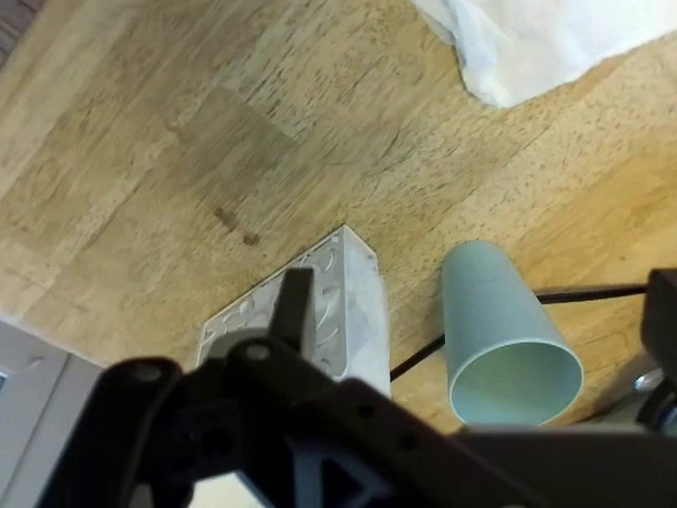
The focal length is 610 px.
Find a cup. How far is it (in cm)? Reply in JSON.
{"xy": [500, 331], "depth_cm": 37.8}
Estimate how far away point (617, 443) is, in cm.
9.3
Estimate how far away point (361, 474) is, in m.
0.083
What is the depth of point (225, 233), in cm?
47.1
